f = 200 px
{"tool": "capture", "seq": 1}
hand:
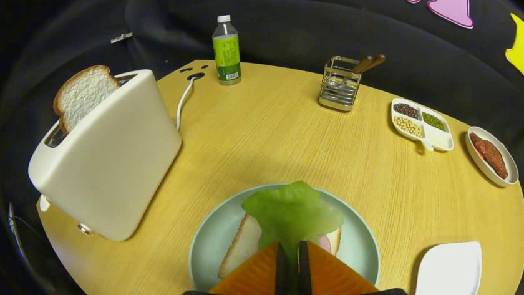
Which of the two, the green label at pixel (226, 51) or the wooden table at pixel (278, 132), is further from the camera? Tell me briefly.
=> The green label, by depth.
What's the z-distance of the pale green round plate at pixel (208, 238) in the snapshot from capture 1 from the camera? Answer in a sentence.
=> The depth is 8.0 in.
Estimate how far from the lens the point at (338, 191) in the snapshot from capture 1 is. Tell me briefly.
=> Approximately 10.5 in.
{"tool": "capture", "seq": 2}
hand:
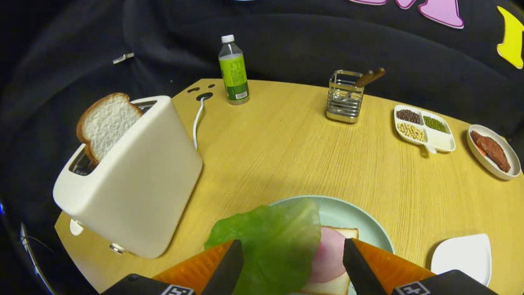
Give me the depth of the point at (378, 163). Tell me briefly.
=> Looks like 13.2 in.
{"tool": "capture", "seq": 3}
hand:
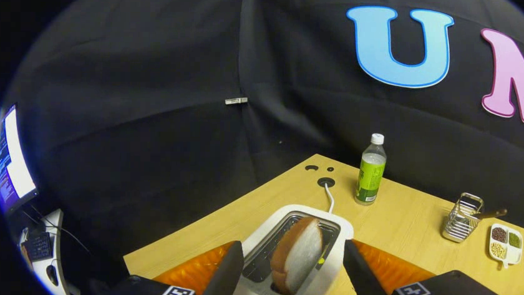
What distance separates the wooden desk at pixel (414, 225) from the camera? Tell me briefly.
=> Depth: 14.8 in.
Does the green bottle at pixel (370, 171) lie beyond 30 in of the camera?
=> No.
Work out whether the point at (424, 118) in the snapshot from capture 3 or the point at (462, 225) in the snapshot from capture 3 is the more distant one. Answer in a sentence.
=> That would be the point at (424, 118) in the snapshot from capture 3.
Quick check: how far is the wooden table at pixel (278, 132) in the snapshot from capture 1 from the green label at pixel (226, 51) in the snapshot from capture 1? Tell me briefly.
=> Looks like 10.9 in.
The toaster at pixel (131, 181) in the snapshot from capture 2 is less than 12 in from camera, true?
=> Yes.
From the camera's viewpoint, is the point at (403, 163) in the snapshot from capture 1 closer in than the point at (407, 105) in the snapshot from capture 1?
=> Yes.
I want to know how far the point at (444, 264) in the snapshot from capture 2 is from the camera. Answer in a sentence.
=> The point at (444, 264) in the snapshot from capture 2 sits about 5.9 in away.
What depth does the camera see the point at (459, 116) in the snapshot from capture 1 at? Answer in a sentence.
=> It's 17.4 in away.
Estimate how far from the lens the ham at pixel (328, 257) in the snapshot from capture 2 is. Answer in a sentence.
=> I'd estimate 7.8 in.
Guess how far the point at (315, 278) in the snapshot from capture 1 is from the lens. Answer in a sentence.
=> That's 3.2 in.
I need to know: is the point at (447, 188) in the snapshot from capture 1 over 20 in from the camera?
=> No.
